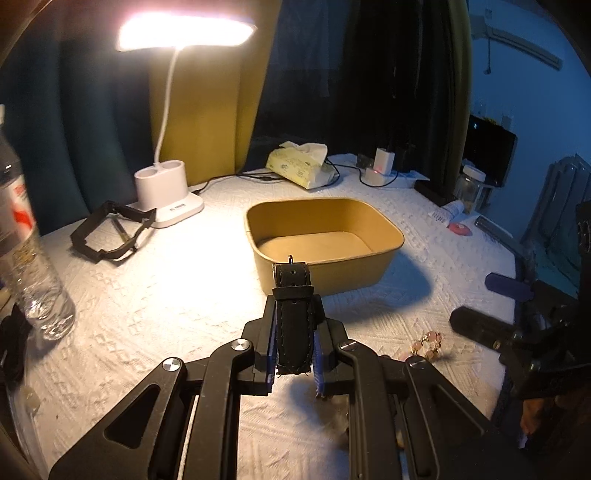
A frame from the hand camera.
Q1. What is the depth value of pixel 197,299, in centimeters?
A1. 20.4 centimeters.

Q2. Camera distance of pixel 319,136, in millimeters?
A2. 628 millimeters.

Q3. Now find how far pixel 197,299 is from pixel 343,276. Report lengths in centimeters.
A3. 14.3 centimeters.

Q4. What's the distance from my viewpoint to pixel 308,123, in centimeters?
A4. 58.9 centimeters.

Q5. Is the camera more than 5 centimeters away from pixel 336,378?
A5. Yes.

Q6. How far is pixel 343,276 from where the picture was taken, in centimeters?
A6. 20.7 centimeters.

